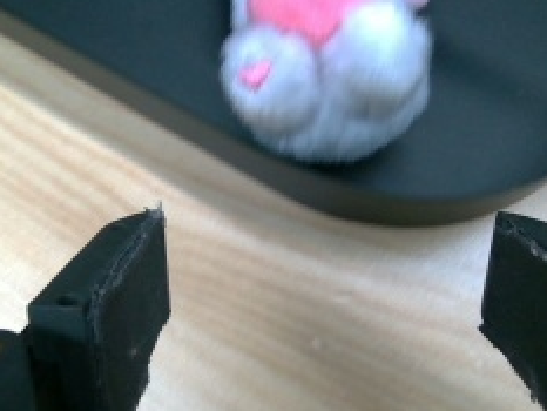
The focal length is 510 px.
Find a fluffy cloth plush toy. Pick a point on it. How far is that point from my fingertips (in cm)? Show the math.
Where the fingertips would meet: pixel (325, 266), depth ≈ 11.2 cm
Fluffy cloth plush toy: pixel (325, 55), depth ≈ 11.8 cm
Ahead = object depth - fingertip depth = 11.8 - 11.2 = 0.6 cm
Right of the fingertips ≈ 0.0 cm
Down from the fingertips ≈ -4.9 cm
Straight-line distance = √(ahead² + right² + down²) = √(0.6² + 0.0² + (-4.9)²) = 4.9 cm
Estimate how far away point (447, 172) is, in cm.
15.9
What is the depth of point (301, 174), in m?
0.132
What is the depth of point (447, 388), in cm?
14.4
